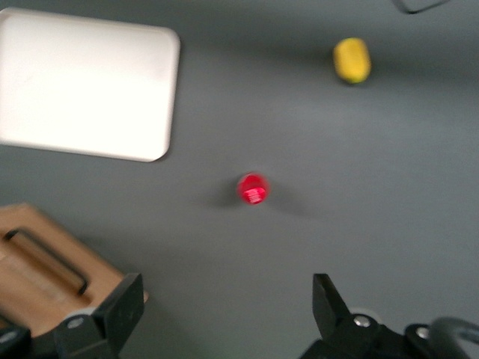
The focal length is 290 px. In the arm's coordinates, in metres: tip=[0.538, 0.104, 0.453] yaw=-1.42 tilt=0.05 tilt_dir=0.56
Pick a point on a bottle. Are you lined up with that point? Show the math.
Bottle: pixel (254, 189)
Going straight down, the gripper lands at: (243, 190)
Gap right in the image ≈ 0.021 m
Gap up in the image ≈ 0.003 m
Image right, in the arm's axes = (cos(yaw), sin(yaw)) = (cos(-1.42), sin(-1.42)) = (0.150, -0.989)
Image up, in the arm's axes = (-sin(yaw), cos(yaw)) = (0.989, 0.150)
Move = gap right * image right + gap up * image up = 0.021 * (0.150, -0.989) + 0.003 * (0.989, 0.150) = (0.006, -0.020) m
Target = tip + move = (0.538, 0.104) + (0.006, -0.020) = (0.544, 0.084) m
Distance to move = sqrt(0.006^2 + (-0.020)^2) = 0.021 m
Lined up (within 0.02 m)? 0.021 >= 0.02, so no
